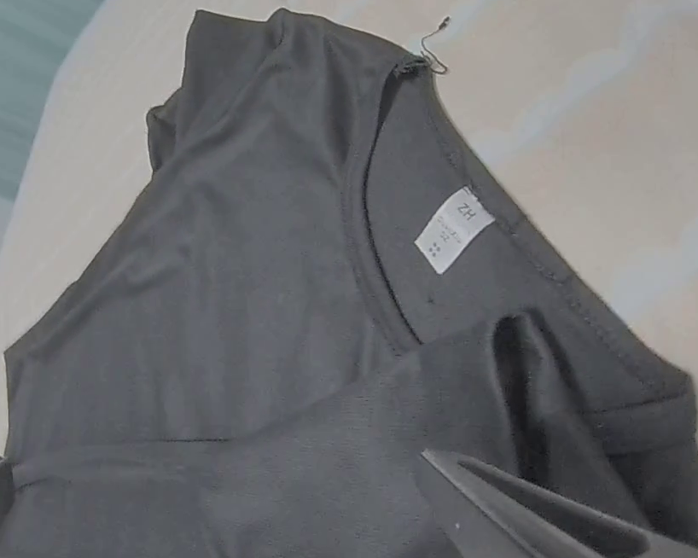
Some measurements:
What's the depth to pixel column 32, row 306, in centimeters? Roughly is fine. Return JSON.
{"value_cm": 52}
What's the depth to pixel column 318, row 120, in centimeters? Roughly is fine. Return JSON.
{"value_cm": 24}
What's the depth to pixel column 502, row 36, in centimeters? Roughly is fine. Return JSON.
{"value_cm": 19}
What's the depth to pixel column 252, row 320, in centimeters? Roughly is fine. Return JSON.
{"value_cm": 24}
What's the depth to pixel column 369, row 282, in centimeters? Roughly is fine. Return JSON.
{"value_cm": 20}
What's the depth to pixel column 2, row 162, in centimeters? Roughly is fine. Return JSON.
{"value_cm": 181}
